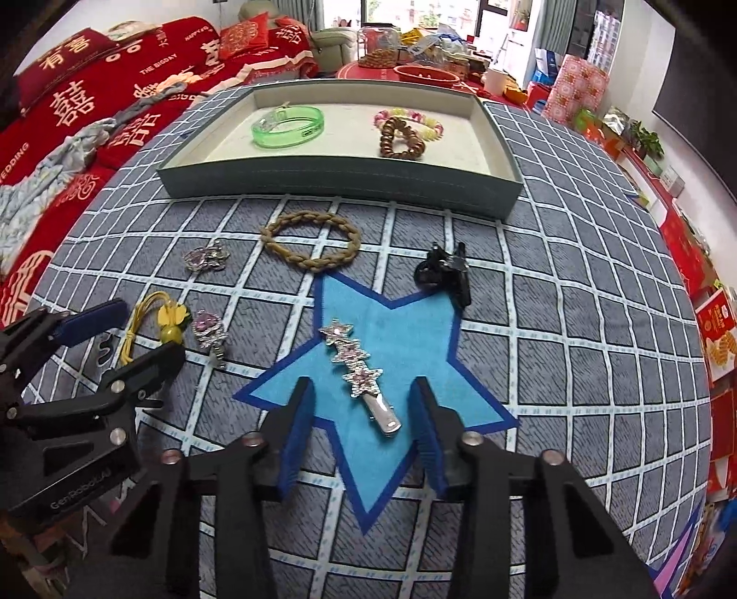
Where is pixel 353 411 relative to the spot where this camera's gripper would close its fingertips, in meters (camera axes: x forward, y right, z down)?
(-0.008, -0.005, 0.006)

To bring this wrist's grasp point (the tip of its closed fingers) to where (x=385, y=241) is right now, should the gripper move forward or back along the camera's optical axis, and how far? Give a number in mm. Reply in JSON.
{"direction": "forward", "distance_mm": 38}

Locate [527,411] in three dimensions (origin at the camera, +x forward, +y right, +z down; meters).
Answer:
(0.118, 0.083, 0.048)

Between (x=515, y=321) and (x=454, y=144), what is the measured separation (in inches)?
7.52

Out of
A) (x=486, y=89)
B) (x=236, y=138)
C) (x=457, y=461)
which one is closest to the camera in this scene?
(x=457, y=461)

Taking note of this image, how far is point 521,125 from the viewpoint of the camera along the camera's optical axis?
11.20 inches

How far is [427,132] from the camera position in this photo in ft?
0.74

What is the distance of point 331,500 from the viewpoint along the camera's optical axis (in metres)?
0.10

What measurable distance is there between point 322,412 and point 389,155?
18.8 cm

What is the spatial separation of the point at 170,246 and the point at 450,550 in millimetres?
252

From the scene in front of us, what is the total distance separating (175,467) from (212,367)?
0.07 meters

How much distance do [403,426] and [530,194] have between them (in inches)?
8.53

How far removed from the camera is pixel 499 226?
0.18 m

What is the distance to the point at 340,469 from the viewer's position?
10.9cm

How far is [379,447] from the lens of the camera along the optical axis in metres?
0.11

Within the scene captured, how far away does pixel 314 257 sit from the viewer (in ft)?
0.53

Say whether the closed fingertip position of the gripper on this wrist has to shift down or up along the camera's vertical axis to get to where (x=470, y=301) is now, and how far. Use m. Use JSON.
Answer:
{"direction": "up", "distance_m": 0.044}

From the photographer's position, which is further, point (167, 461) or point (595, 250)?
point (595, 250)

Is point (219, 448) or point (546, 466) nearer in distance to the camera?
point (546, 466)

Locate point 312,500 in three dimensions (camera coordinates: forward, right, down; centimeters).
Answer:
(10.2, -2.1, 8.0)

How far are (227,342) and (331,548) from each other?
0.11 metres

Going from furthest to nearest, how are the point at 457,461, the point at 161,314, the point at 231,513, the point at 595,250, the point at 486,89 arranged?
the point at 486,89
the point at 595,250
the point at 161,314
the point at 457,461
the point at 231,513

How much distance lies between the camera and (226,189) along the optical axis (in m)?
0.19

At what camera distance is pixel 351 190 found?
0.18 meters

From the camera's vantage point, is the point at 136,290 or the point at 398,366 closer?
the point at 398,366

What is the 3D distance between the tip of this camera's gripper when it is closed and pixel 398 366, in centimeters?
2.1

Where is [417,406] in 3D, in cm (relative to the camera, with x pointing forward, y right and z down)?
(10.8, 2.3, 3.7)
